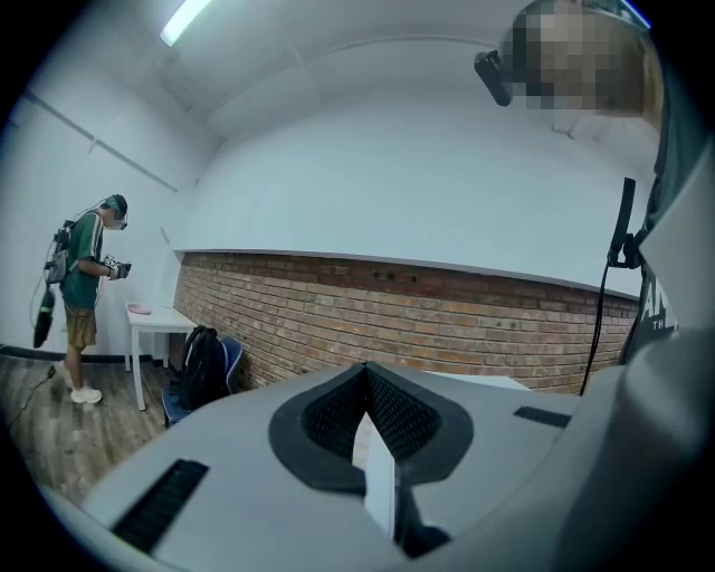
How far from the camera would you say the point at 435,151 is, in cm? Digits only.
79.2

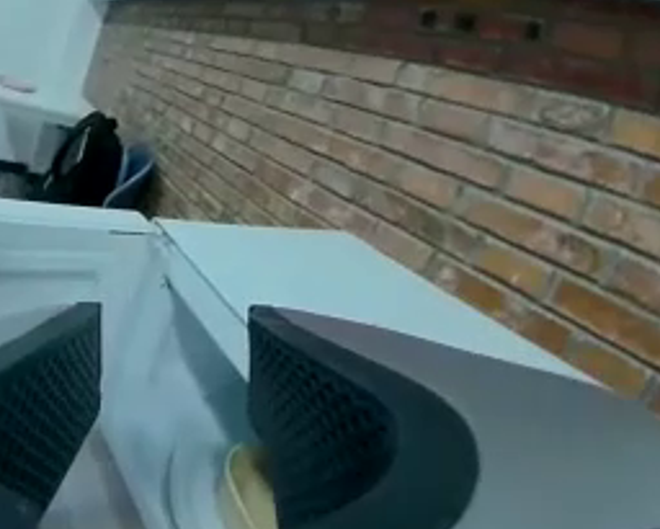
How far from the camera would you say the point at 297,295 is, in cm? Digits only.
29.2

